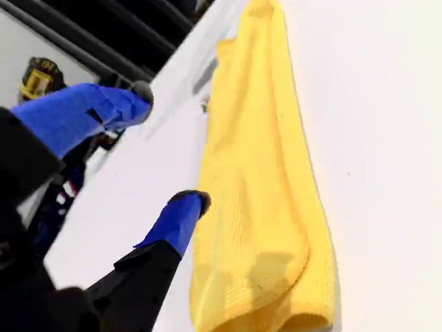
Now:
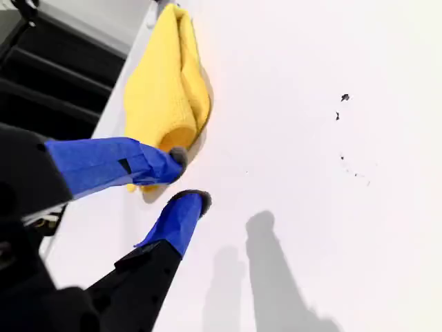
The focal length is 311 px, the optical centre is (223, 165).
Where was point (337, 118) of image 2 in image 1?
out of view
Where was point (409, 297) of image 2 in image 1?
out of view
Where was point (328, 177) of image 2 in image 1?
out of view
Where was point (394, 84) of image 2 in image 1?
out of view
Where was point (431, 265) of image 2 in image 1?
out of view
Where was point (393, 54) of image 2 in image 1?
out of view
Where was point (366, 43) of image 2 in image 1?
out of view
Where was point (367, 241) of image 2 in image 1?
out of view
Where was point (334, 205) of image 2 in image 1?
out of view
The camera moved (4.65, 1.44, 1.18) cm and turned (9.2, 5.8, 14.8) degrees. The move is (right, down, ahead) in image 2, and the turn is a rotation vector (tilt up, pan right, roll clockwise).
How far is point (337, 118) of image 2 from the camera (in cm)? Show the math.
In image 1: out of view, so can't triangulate
Depth ~ 14.7 cm
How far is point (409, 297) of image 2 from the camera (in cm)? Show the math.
In image 1: out of view, so can't triangulate
Depth ~ 10.0 cm
